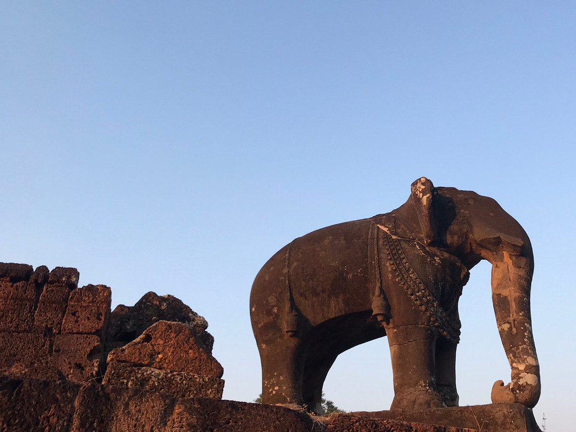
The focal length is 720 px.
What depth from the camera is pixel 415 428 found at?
4903mm

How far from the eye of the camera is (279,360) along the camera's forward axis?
776 cm

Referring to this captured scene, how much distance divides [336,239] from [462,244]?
4.54 feet

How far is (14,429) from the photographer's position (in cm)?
391

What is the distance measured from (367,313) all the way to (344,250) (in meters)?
0.73

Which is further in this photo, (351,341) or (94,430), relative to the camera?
(351,341)

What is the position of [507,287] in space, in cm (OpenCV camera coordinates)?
(231, 76, 753)

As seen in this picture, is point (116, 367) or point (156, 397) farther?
point (116, 367)

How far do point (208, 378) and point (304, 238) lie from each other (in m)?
3.50

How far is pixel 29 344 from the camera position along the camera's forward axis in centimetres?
541

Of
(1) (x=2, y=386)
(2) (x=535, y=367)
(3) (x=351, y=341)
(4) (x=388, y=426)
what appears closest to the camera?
(1) (x=2, y=386)

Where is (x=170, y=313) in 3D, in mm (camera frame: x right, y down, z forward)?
(-1027, 852, 6257)

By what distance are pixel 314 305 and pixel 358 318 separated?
0.49 m

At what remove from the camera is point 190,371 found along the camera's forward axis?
5.18 meters

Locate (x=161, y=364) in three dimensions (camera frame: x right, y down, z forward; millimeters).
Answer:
(-928, 1095, 5269)

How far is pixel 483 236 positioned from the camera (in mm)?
7766

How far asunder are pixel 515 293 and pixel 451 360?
41.2 inches

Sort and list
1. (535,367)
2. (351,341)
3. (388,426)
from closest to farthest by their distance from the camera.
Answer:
(388,426), (535,367), (351,341)

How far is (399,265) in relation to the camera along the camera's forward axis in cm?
757

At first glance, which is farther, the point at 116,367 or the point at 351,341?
the point at 351,341

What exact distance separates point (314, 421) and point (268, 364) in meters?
3.24

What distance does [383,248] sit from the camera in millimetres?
7746

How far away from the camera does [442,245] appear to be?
7821mm
